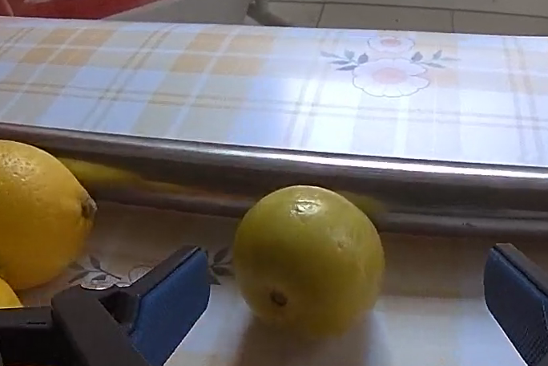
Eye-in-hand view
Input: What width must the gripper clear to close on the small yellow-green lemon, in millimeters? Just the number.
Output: 47
